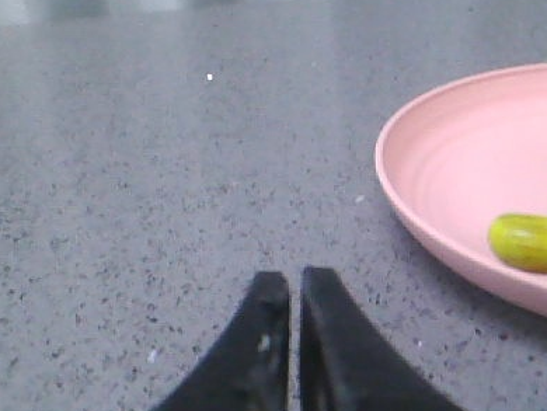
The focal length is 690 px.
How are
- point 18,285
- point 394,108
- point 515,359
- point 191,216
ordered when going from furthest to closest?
point 394,108 > point 191,216 > point 18,285 > point 515,359

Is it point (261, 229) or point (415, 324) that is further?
point (261, 229)

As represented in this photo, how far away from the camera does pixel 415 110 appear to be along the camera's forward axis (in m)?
0.32

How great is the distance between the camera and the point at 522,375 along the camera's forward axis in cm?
21.2

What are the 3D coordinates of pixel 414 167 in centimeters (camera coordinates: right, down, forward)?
(6.3, -1.7, 30.6)

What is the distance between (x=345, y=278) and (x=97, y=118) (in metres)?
0.23

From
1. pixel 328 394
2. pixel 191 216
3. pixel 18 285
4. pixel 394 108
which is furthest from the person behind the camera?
pixel 394 108

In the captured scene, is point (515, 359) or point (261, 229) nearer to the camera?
point (515, 359)

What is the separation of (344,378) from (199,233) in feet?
0.73

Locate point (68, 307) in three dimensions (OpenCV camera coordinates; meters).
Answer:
(-0.075, 0.037, 0.260)

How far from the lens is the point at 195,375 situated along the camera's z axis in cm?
8.0

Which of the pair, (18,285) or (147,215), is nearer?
(18,285)

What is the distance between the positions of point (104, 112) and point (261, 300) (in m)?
0.36

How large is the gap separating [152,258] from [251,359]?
20.6 cm

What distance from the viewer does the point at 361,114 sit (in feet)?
1.31

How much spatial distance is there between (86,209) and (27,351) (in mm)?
96

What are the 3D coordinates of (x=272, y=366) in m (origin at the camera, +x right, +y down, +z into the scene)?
(0.000, 0.019, 0.082)

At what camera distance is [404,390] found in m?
0.08

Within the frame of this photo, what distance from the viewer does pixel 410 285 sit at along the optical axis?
254mm

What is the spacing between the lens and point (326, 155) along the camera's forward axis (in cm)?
35.6

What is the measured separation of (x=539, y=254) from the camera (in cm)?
20.3

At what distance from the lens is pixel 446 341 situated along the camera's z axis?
0.745 ft

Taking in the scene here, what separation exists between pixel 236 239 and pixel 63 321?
0.248ft
